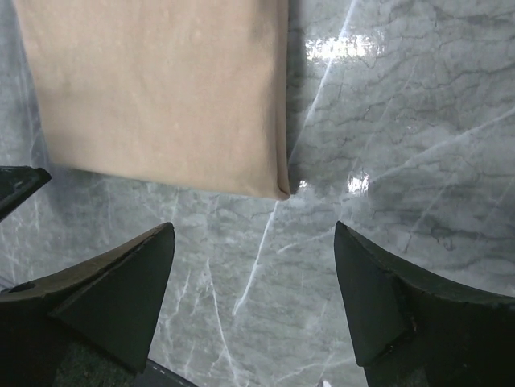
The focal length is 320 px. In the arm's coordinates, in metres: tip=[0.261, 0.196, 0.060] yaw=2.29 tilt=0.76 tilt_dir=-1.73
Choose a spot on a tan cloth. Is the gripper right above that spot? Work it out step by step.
Tan cloth: at (158, 90)
Where the gripper would land: (298, 201)
Offset right in the image: about -0.091 m
Offset up in the image: about 0.063 m
Image right, in the arm's axes = (cos(yaw), sin(yaw)) = (cos(2.29), sin(2.29)) = (-0.659, 0.752)
Image up, in the arm's axes = (-sin(yaw), cos(yaw)) = (-0.752, -0.659)
Move = offset right * image right + offset up * image up = -0.091 * (-0.659, 0.752) + 0.063 * (-0.752, -0.659) = (0.013, -0.110) m
Target = tip + move = (0.261, 0.196) + (0.013, -0.110) = (0.274, 0.086) m
Distance to move = sqrt(0.013^2 + (-0.110)^2) = 0.111 m
Lined up (within 0.02 m)? 0.111 >= 0.02, so no
